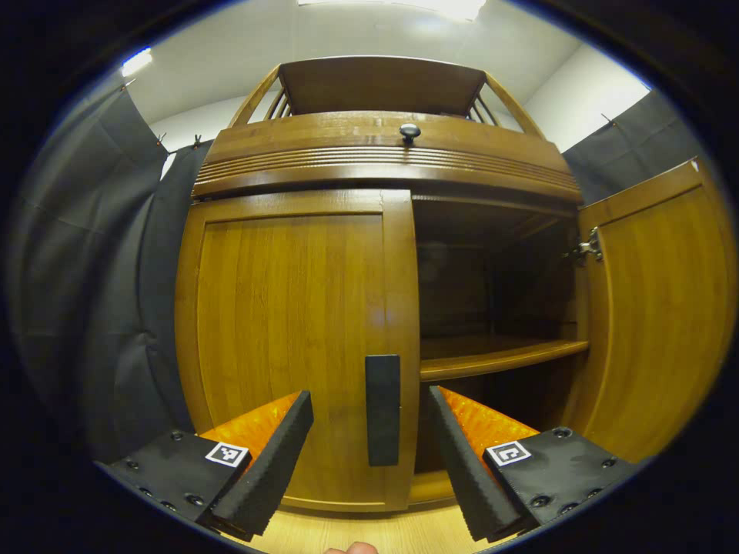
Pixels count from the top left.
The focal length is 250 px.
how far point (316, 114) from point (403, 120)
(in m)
0.13 m
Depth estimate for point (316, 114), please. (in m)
0.30 m
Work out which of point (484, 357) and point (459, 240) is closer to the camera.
point (484, 357)
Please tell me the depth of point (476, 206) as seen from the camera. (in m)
0.30 m
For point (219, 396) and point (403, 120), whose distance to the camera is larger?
point (403, 120)
